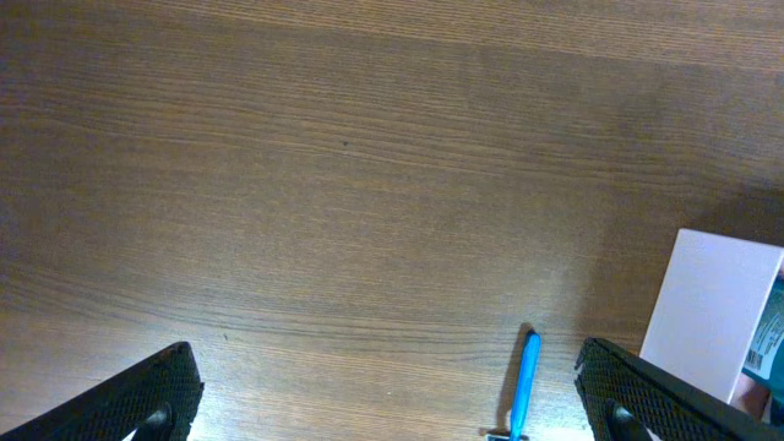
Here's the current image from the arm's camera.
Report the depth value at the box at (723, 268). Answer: 27.8 cm
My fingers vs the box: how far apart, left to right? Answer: 23.3 cm to the right
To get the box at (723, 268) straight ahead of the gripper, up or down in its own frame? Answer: down
